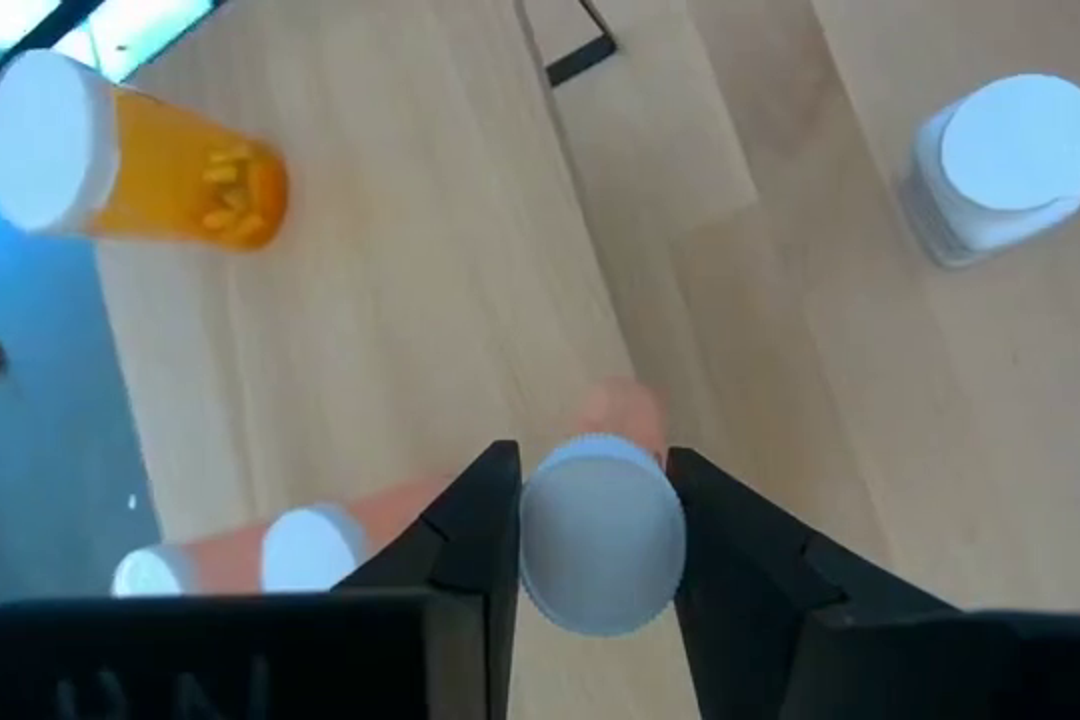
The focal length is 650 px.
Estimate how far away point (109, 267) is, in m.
0.254
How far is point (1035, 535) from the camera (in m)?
0.255
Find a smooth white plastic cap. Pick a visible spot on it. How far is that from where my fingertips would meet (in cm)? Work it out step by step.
Where the fingertips would meet: pixel (604, 479), depth ≈ 11.0 cm
Smooth white plastic cap: pixel (1025, 127), depth ≈ 18.4 cm
Forward = object depth - fingertip depth = 18.4 - 11.0 = 7.4 cm
Right of the fingertips ≈ 12.8 cm
Down from the fingertips ≈ -8.8 cm
Straight-line distance = √(forward² + right² + down²) = √(7.4² + 12.8² + (-8.8)²) = 17.2 cm
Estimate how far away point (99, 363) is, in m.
1.917
